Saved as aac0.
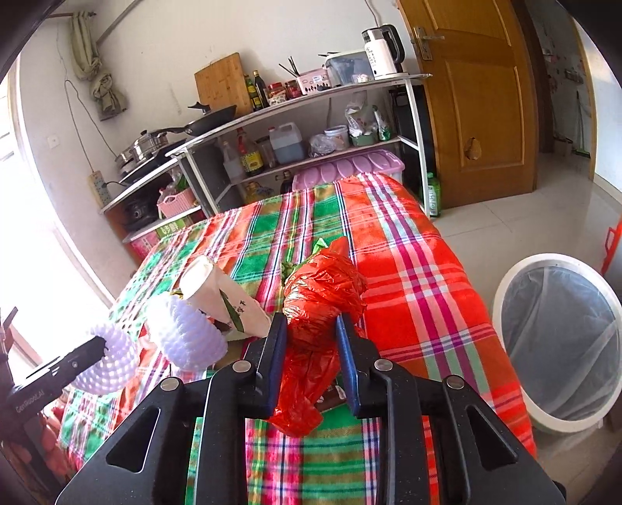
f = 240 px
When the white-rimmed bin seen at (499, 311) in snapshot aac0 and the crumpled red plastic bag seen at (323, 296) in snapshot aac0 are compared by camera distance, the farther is the white-rimmed bin.
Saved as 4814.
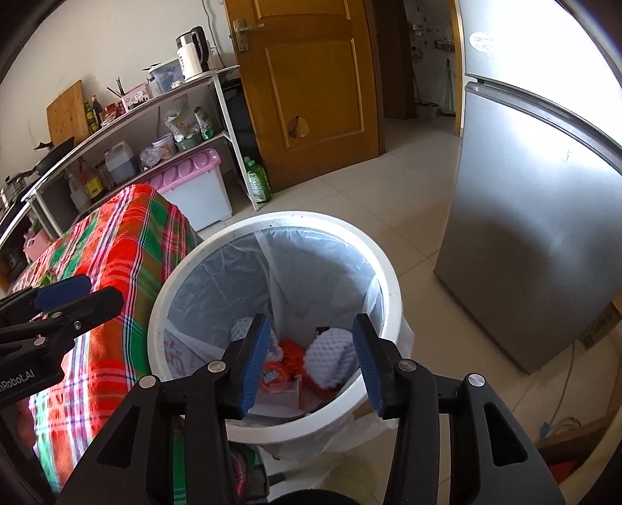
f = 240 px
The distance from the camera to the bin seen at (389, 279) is one hundred eighty-nine millimetres.
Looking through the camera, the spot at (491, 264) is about four hundred fifty-three millimetres away.
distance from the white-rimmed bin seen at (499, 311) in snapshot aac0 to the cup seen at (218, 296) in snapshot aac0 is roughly two hundred eighty millimetres
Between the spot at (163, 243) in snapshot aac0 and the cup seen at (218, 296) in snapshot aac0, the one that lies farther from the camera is the spot at (163, 243) in snapshot aac0.
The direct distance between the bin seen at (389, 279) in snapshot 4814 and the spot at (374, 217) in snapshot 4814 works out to eight hundred eighty-four millimetres.
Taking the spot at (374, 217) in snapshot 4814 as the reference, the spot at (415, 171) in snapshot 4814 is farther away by two hundred sixty-two millimetres.
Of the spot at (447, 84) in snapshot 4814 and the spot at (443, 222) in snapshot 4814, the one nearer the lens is the spot at (443, 222) in snapshot 4814.
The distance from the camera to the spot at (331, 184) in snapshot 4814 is one thousand two hundred sixty-one millimetres.
